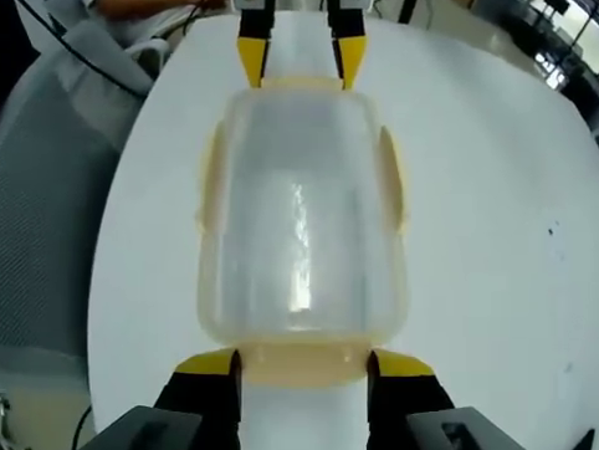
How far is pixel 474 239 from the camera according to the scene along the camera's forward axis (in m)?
0.24

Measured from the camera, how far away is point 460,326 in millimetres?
205

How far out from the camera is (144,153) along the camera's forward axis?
0.27 m

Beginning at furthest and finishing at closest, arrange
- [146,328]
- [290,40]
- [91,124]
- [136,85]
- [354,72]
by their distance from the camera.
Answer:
[290,40] > [136,85] > [91,124] > [146,328] > [354,72]

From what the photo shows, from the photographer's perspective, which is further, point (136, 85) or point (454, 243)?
point (136, 85)

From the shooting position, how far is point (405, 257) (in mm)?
228

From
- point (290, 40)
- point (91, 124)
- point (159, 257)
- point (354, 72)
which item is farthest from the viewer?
point (290, 40)

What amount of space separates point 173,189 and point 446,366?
322 mm

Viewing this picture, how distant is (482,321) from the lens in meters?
0.21

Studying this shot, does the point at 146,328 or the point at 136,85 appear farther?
the point at 136,85

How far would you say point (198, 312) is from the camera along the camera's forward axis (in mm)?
202

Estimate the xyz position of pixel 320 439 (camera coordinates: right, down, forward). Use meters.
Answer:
(0.017, 0.180, 0.167)

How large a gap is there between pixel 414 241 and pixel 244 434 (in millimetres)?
235

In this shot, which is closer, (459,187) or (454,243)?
(454,243)

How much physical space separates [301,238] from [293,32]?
391mm

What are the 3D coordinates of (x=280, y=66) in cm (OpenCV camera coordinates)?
(-2.8, -22.8, 32.8)

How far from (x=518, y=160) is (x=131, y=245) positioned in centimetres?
52.3

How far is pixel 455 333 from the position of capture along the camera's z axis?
203mm

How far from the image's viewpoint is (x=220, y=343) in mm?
196

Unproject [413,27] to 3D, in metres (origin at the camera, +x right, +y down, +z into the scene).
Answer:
(0.252, -0.445, 0.426)

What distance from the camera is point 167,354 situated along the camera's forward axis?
0.19m

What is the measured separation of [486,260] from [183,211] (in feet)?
1.05

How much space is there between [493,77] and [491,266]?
44.7 centimetres
